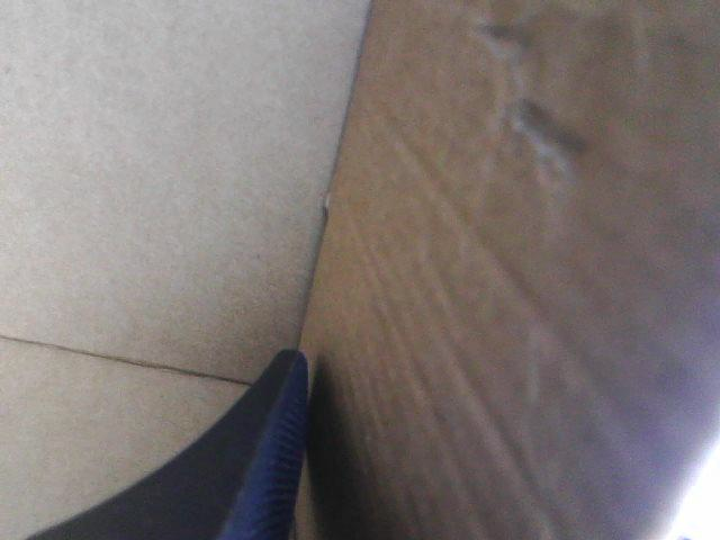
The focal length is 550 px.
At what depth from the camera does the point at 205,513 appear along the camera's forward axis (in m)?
0.06

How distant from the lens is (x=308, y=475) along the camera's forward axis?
0.12 m

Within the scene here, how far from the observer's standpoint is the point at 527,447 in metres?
0.06

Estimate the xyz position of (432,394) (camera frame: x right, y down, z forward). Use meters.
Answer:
(0.010, 0.020, 0.075)

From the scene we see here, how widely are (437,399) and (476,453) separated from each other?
0.01m

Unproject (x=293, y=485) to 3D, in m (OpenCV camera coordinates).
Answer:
(-0.012, 0.045, 0.103)

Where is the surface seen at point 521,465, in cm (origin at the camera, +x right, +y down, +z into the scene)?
(1.6, 2.2, 5.6)

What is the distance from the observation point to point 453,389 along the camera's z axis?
0.07 metres

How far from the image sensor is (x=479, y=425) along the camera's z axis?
6.4 centimetres

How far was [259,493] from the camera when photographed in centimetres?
7.2

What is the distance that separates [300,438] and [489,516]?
5.7 centimetres

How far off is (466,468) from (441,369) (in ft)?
0.04

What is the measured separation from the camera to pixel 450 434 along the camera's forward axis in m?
0.07

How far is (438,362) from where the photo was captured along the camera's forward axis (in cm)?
7.5

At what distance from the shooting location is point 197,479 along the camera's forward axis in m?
0.07
